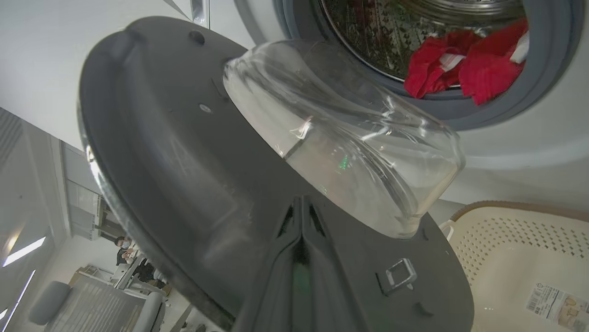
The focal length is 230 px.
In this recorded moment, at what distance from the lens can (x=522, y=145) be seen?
0.28 meters

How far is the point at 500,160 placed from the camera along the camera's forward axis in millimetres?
323

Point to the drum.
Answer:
(368, 42)

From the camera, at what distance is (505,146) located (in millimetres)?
295

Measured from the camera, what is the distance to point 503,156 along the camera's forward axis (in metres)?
0.31
